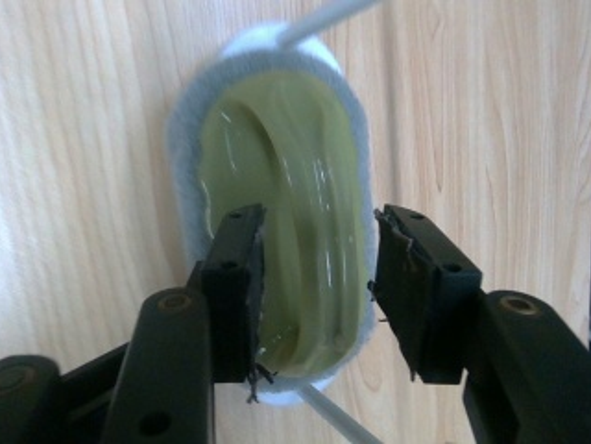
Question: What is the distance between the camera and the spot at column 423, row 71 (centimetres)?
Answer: 23.9 centimetres

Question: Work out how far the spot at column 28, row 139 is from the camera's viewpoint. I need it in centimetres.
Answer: 14.6 centimetres

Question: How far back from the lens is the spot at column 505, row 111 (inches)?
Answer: 11.0 inches

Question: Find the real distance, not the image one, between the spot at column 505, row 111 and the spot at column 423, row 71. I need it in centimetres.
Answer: 8.1 centimetres

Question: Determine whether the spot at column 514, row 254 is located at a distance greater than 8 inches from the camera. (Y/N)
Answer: Y

